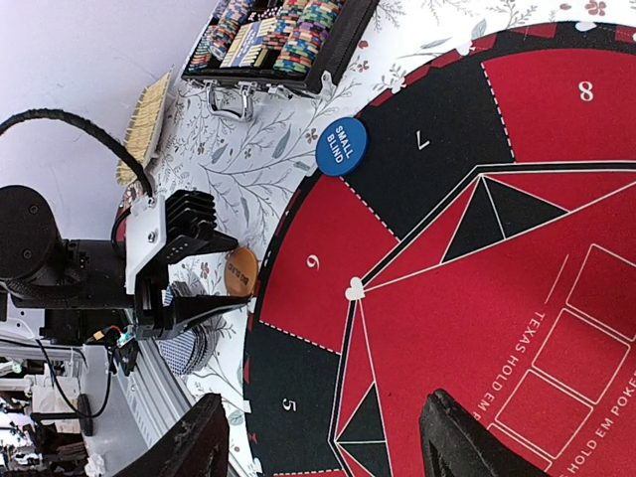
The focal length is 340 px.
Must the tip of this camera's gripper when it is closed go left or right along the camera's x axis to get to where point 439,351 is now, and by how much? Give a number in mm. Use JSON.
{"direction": "right", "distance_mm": 69}

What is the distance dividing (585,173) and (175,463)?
215 mm

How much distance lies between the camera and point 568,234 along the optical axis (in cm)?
14.7

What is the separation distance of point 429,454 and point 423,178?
0.544 ft

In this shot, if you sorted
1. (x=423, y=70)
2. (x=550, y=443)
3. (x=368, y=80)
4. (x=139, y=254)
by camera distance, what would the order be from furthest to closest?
(x=368, y=80)
(x=423, y=70)
(x=139, y=254)
(x=550, y=443)

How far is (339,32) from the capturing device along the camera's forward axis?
0.254 metres

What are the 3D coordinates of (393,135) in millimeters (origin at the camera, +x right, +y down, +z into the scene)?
(52, -71, 231)

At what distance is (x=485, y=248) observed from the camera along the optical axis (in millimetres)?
177

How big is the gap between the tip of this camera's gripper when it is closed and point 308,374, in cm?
15.5

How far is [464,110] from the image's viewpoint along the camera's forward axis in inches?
7.79

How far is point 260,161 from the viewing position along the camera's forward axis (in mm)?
323

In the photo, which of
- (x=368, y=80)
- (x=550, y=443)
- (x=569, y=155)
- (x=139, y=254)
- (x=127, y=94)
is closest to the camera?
(x=550, y=443)

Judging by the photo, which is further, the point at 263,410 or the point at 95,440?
the point at 95,440

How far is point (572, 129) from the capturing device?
151mm

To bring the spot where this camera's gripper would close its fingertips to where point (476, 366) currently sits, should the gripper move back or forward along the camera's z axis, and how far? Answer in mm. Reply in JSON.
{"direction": "forward", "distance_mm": 74}

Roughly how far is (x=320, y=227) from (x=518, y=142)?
15.3 cm

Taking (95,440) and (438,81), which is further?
(95,440)

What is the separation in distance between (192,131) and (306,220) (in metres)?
0.277

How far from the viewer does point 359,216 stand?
0.777ft

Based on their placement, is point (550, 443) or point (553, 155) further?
point (553, 155)

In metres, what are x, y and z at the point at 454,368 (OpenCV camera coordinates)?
(0.077, 0.076, 0.175)

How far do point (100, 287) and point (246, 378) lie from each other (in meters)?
0.147

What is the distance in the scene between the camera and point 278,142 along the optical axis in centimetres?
31.2

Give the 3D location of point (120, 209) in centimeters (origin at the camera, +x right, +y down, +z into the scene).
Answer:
(-36.3, -4.9, 54.5)

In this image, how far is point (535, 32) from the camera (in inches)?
6.64

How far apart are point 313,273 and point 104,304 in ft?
0.546

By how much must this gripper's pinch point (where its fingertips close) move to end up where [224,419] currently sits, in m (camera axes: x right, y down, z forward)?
(-0.032, 0.006, 0.001)
